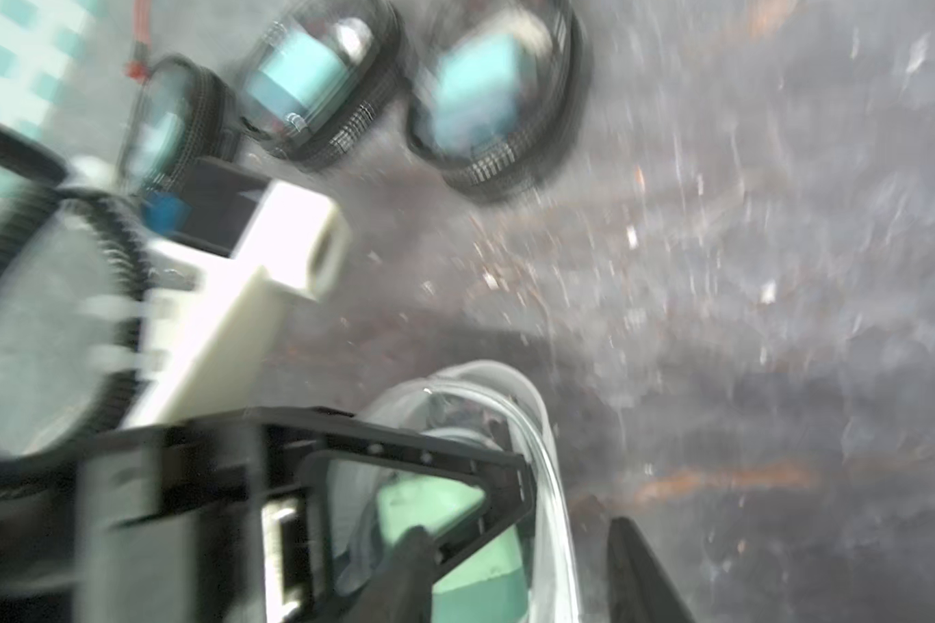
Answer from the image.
Are you pointing at the teal adapter at 478,578 closely enough that the miss is under 0.73 inches? Reply YES or NO. NO
Give the depth of the teal adapter at 478,578 relative to the camera. It's roughly 5 inches from the lens.
